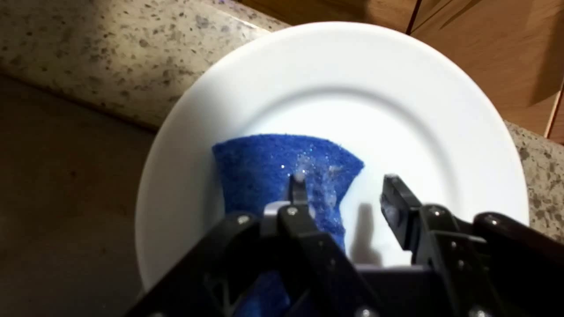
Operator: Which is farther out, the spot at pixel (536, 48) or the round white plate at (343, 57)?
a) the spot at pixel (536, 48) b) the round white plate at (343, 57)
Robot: a
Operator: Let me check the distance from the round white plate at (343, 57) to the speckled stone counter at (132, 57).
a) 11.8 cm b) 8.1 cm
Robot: a
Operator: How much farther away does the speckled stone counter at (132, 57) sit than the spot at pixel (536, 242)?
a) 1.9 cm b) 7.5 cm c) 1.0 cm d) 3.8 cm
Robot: b
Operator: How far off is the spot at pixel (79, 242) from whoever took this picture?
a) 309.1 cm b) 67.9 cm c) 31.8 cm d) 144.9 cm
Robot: c
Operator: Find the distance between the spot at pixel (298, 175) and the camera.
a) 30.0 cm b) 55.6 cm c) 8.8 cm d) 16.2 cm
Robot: d
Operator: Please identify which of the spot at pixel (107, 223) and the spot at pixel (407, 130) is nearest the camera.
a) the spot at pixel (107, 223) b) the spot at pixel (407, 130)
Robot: b
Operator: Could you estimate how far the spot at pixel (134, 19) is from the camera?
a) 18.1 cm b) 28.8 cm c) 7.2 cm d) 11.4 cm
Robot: a
